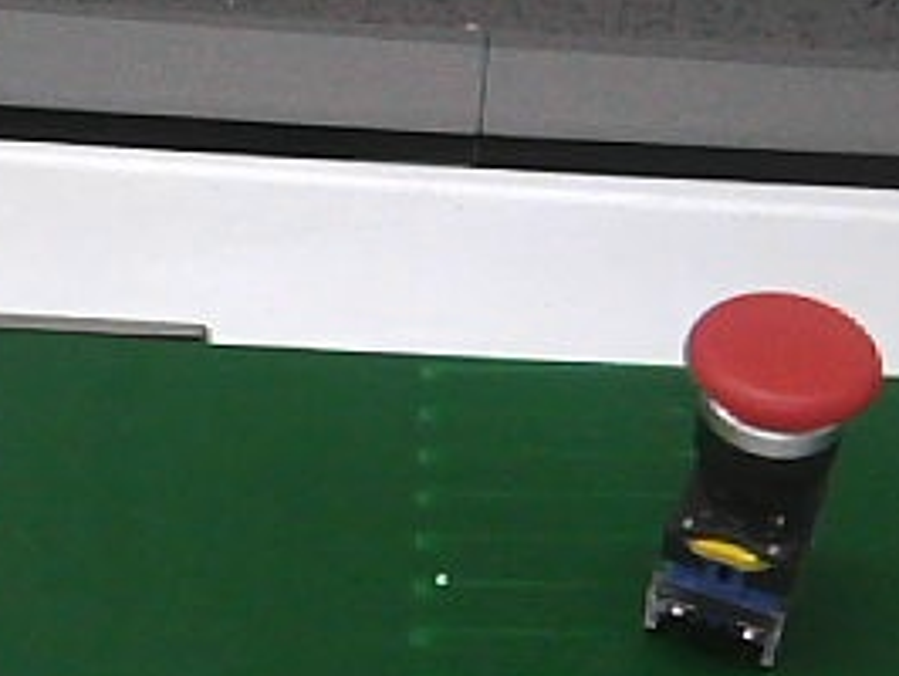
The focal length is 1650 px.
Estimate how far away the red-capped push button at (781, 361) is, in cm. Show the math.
Actual size ≈ 3.8 cm
Edges: (687, 361), (880, 361)
Size in the image = 880 - 687 = 193 px
Depth = focal length · actual size / size in the image = 1650 · 3.8 / 193 = 32.5 cm
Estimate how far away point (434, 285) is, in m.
0.570
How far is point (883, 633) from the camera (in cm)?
37.1
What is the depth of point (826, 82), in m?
0.596
